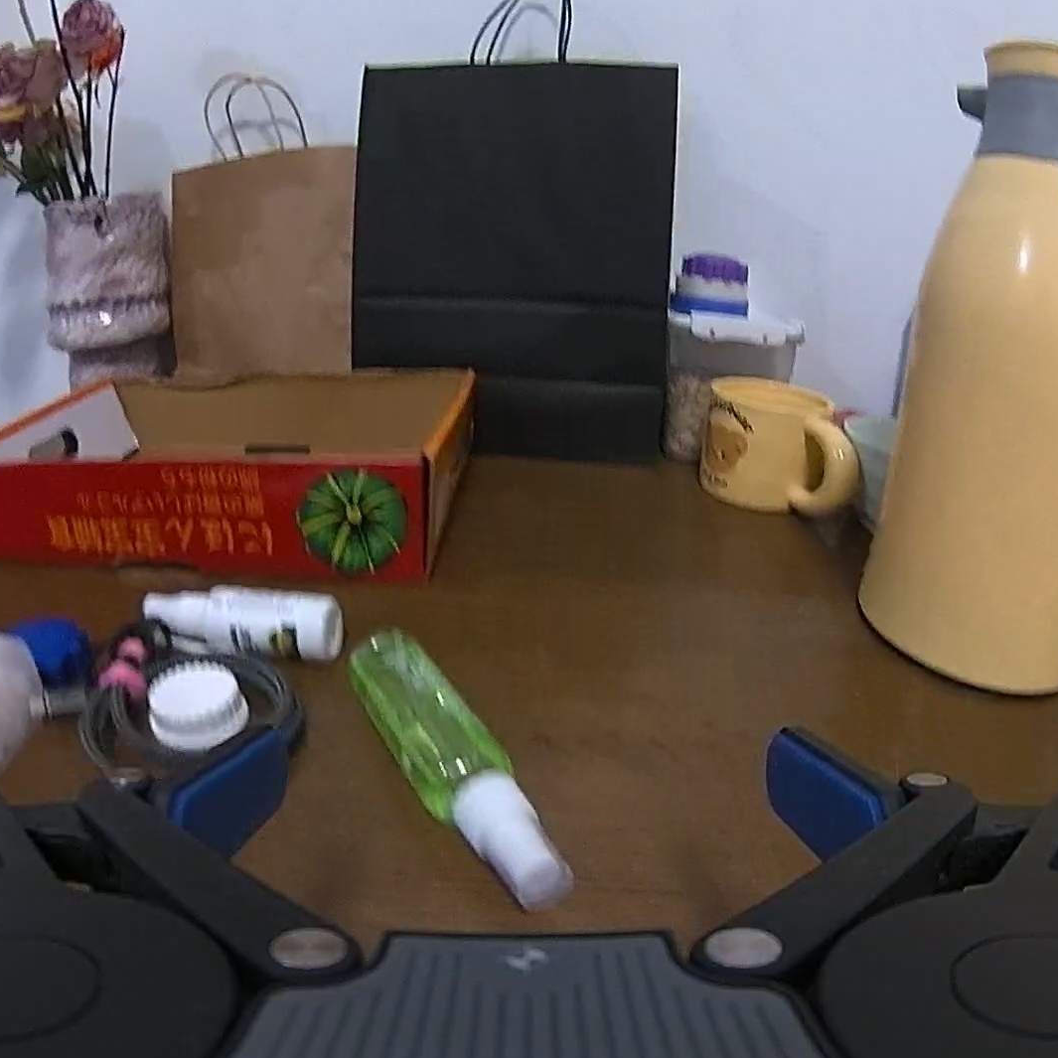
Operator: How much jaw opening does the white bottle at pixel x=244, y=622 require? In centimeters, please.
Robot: 3.0 cm
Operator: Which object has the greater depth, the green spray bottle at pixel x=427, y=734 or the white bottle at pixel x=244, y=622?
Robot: The white bottle
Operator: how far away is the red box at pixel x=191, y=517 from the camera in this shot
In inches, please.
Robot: 14.7 in
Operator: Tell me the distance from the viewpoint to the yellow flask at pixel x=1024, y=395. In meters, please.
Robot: 0.260 m
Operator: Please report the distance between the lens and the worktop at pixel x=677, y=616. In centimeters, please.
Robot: 37.4 cm
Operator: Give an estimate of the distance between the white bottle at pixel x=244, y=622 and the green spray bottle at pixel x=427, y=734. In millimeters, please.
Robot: 117 mm
